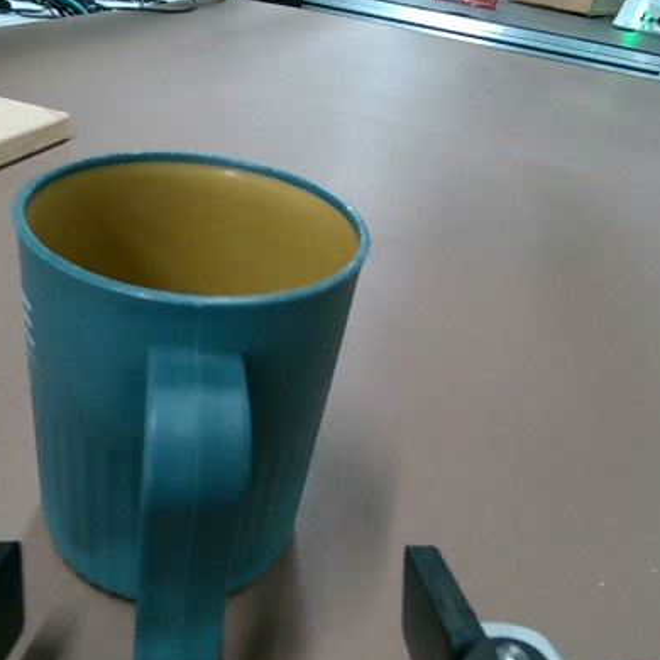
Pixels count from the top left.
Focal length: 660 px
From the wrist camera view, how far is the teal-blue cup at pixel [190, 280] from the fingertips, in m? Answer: 0.077
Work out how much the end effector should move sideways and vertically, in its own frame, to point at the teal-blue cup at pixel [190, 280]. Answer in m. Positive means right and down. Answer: [-0.009, -0.068]
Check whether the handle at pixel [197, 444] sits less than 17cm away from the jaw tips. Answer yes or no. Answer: yes
